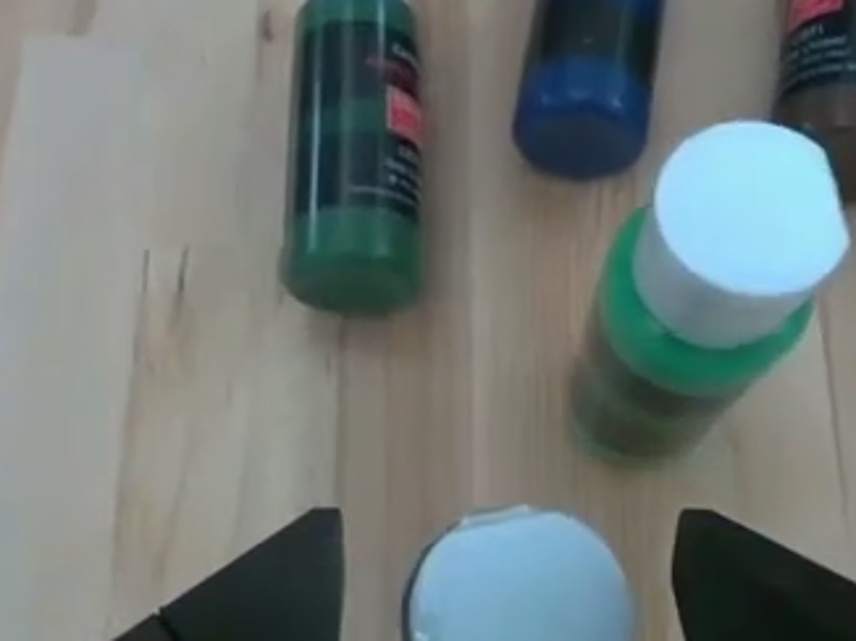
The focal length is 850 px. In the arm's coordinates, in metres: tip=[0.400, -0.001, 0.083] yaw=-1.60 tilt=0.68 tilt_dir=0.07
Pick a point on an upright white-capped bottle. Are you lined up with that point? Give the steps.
Upright white-capped bottle: pixel (518, 623)
Going straight down, the gripper lands at: (527, 542)
Error right in the picture ~ -0.002 m
Error up in the picture ~ -0.010 m
Picture right, in the arm's axes = (cos(yaw), sin(yaw)) = (cos(-1.60), sin(-1.60)) = (-0.029, -1.000)
Picture up, in the arm's axes = (-sin(yaw), cos(yaw)) = (1.000, -0.029)
Move = error right * picture right + error up * picture up = -0.002 * (-0.029, -1.000) + (-0.010) * (1.000, -0.029) = (-0.010, 0.002) m
Goal = tip + move = (0.400, -0.001) + (-0.010, 0.002) = (0.390, 0.001) m
Distance to move = sqrt((-0.010)**2 + 0.002**2) = 0.010 m
Lined up (within 0.02 m)? 0.010 < 0.02, so yes
